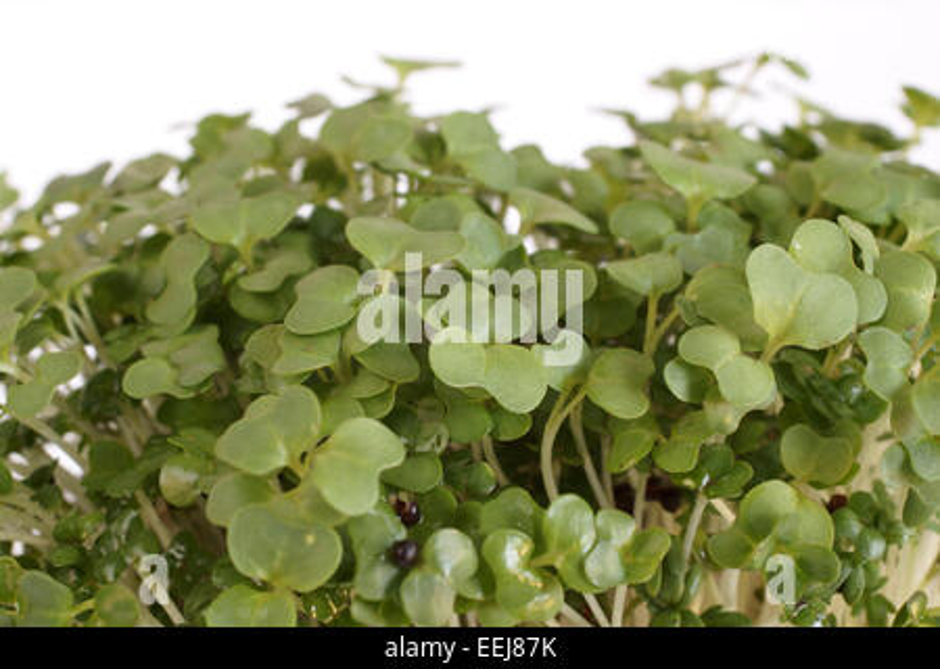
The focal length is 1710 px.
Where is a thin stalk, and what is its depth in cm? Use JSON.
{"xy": [550, 440], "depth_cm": 19.5}
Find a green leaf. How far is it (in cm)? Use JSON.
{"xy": [283, 548], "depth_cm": 16.9}
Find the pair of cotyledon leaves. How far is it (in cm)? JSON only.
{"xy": [780, 534], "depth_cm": 18.2}
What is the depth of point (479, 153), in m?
0.226
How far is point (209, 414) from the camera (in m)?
0.209
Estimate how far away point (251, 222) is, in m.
0.207
